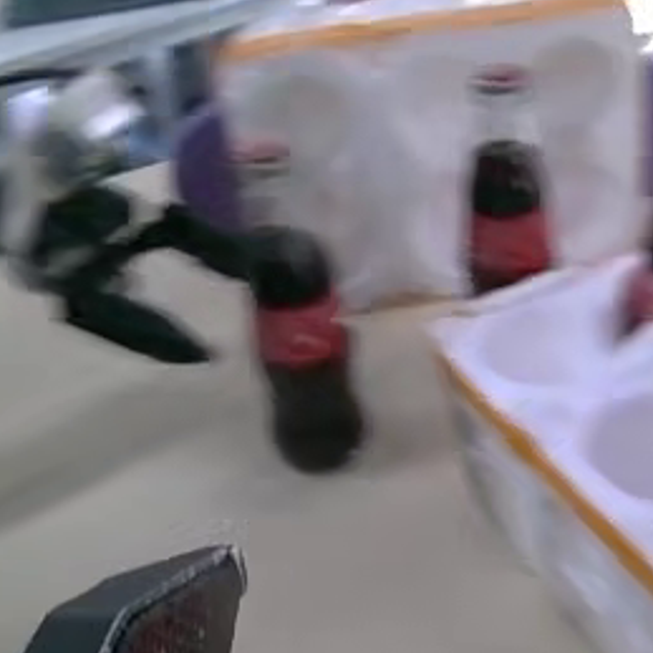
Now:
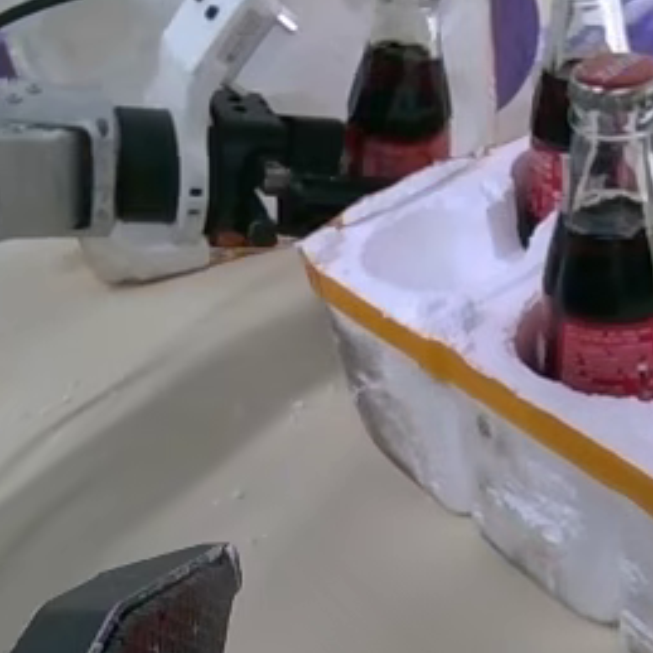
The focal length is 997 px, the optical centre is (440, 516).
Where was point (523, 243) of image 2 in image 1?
[617, 348]
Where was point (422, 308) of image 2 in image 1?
[514, 401]
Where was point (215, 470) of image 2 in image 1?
[340, 494]
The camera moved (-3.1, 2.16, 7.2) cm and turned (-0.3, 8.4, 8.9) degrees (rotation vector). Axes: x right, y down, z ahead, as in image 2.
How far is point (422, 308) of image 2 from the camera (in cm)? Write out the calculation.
Same point in image 1: (514, 401)
Lens distortion: small
Without the rotation = (514, 401) rotated by (0.3, -8.4, -8.9) degrees = (349, 397)
Shift in y = 397 − 308 = 89 px
Pixels from centre = 397 − 516 = -119 px
Depth = (focal length × move down − pixels from centre × move ahead) ÷ shift = (997 × 2.16 − (-119) × 7.2) ÷ 89 = (2153.52 − (-856.8)) ÷ 89 = 3010.32 ÷ 89 = 33.8 cm
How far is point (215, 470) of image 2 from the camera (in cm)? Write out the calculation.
Same point in image 1: (340, 494)
Lens distortion: small
Without the rotation = (340, 494) rotated by (0.3, -8.4, -8.9) degrees = (187, 516)
Shift in y = 516 − 470 = 46 px
Pixels from centre = 516 − 516 = 0 px
Depth = (focal length × move down − pixels from centre × move ahead) ÷ shift = (997 × 2.16 − 0 × 7.2) ÷ 46 = (2153.52 − 0) ÷ 46 = 2153.52 ÷ 46 = 46.8 cm
